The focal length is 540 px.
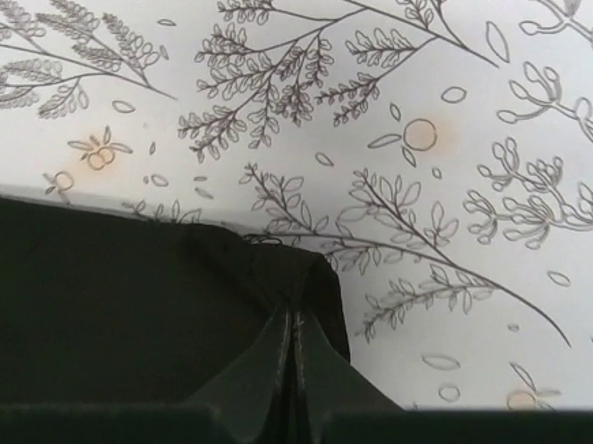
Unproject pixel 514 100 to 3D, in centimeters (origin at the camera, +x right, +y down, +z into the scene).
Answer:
(5.9, -3.3, 14.6)

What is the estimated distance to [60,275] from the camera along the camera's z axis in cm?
17.2

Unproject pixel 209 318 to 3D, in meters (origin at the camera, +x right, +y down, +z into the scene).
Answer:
(-0.028, 0.031, 0.169)

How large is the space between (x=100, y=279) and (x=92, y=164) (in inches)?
1.45

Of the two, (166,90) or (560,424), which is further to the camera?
(166,90)

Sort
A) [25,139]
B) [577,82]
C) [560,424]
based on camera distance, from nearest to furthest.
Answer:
[560,424] → [577,82] → [25,139]

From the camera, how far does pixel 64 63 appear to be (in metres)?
0.158

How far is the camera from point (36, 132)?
0.163 meters

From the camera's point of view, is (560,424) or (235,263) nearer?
(560,424)

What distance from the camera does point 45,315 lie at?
17.5 centimetres

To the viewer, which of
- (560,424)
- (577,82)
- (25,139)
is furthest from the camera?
(25,139)

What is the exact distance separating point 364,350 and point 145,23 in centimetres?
11.6

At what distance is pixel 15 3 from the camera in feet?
0.510

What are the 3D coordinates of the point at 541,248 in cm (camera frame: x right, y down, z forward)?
(7.1, 0.8, 15.4)

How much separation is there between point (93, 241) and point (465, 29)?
0.412 ft

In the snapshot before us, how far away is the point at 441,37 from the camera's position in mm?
145

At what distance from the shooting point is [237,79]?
0.503 feet

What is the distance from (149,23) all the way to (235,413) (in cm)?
11.8

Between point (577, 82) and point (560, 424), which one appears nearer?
point (560, 424)

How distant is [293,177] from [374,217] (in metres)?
0.026

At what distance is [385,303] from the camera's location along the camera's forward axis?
0.534 ft

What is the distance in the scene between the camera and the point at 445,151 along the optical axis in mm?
151
